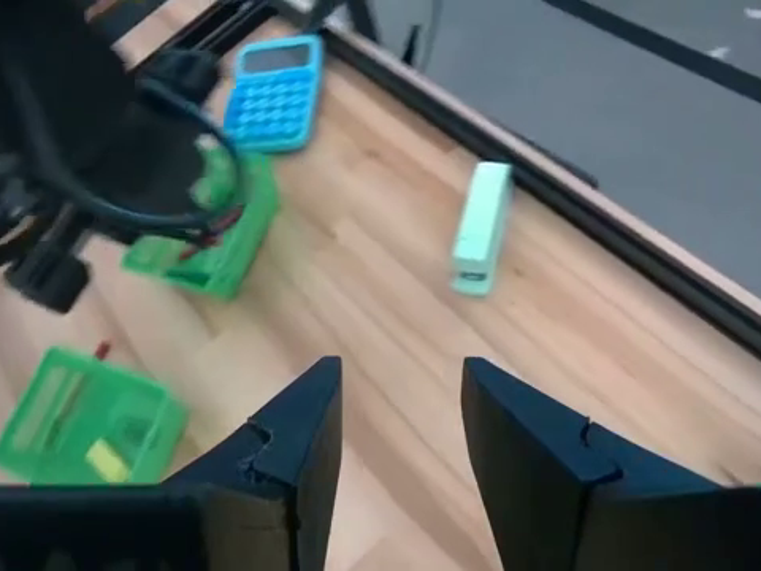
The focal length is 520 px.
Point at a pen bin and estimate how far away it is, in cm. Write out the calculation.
Position in the image: (94, 406)
Edge pixels: (21, 402), (170, 463)
Span in the image = √((170 − 21)² + (463 − 402)²) = 161 px
Real span ≈ 15.5 cm
Distance from the camera = focal length × real span ÷ span in the image = 520 × 15.5 ÷ 161 = 50.1 cm
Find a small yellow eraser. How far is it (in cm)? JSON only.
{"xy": [103, 459], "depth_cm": 47.7}
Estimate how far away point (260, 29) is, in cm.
68.6
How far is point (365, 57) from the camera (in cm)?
59.9
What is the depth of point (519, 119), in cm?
153.6
